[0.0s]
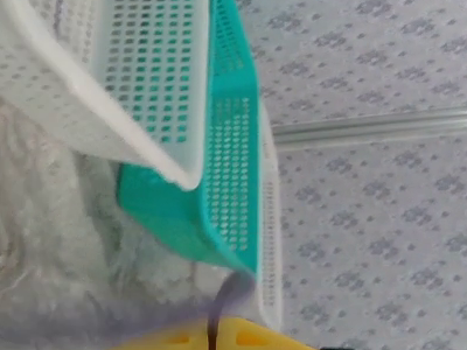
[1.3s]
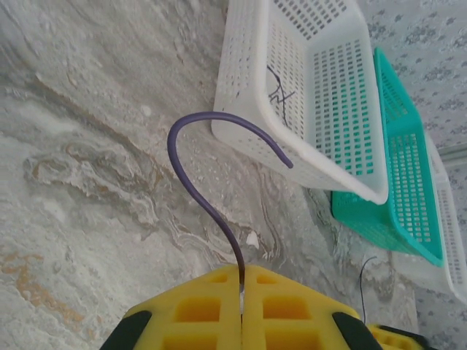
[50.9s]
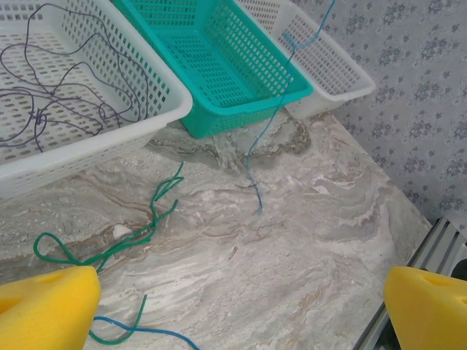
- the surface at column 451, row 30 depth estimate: 56.7 centimeters.
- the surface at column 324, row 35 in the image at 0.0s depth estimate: 72.8 centimeters.
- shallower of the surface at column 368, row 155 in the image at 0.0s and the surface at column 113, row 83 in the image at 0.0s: The surface at column 113, row 83 in the image at 0.0s.
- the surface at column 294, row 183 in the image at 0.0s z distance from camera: 95.1 centimeters.
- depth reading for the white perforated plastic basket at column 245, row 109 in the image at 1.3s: 23.8 centimeters.
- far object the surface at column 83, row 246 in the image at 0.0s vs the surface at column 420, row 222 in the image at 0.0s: The surface at column 420, row 222 in the image at 0.0s.
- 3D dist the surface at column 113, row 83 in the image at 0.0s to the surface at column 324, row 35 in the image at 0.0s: 42.1 centimeters.
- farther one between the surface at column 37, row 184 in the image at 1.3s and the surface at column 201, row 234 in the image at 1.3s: The surface at column 201, row 234 in the image at 1.3s.
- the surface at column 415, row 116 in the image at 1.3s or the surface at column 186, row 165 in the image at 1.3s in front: The surface at column 186, row 165 in the image at 1.3s.
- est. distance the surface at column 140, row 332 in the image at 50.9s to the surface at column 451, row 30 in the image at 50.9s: 74.9 centimeters.
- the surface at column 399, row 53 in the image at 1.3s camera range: 56.8 centimeters.
